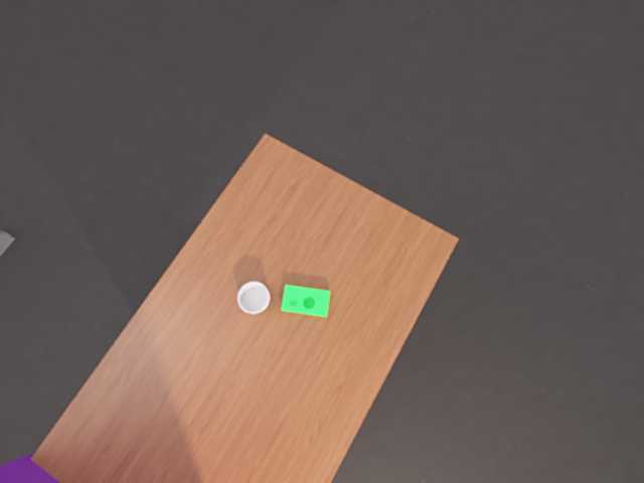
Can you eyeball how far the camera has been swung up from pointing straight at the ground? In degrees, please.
15
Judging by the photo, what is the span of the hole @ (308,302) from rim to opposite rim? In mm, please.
26
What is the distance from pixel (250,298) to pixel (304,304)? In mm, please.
116
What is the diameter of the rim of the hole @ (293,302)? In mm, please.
16
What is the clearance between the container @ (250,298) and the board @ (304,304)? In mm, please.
28
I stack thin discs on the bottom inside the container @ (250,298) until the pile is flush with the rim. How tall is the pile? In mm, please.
25
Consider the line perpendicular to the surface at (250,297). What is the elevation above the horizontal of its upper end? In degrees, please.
89
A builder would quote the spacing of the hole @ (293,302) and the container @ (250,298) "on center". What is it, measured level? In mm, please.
82
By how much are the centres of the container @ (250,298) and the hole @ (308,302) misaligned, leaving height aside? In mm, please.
114
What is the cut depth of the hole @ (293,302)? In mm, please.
5
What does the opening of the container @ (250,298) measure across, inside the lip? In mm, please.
59
